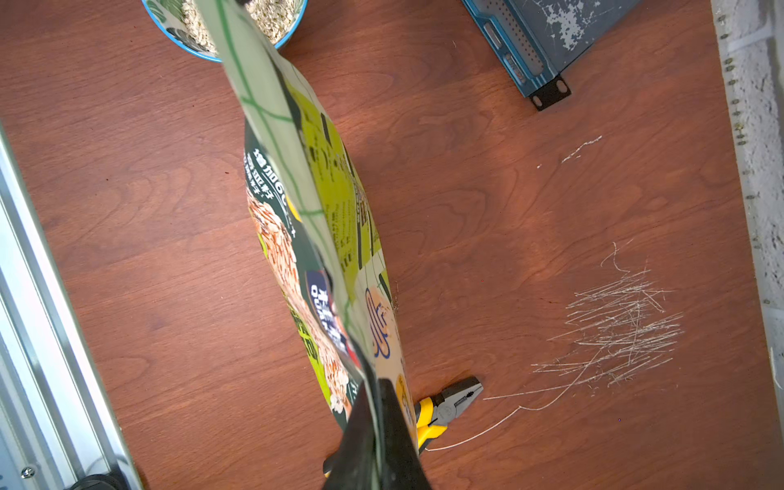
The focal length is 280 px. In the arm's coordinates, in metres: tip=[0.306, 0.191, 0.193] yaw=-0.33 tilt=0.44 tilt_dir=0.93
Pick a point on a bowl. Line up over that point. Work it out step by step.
Bowl: pixel (167, 21)
Where the gripper would land: (354, 286)
Gap right in the picture: about -0.140 m
Gap up in the picture: about 0.195 m
Picture right, in the arm's axes = (cos(yaw), sin(yaw)) = (cos(-0.33), sin(-0.33)) = (0.946, -0.324)
Picture up, in the arm's axes = (-sin(yaw), cos(yaw)) = (0.324, 0.946)
Move = gap right * picture right + gap up * picture up = -0.140 * (0.946, -0.324) + 0.195 * (0.324, 0.946) = (-0.069, 0.230) m
New position = tip + move = (0.306, 0.191) + (-0.069, 0.230) = (0.237, 0.421) m
Length of the move = sqrt((-0.069)^2 + 0.230^2) = 0.240 m
Lined up before moving (within 0.02 m)? 0.240 >= 0.02, so no
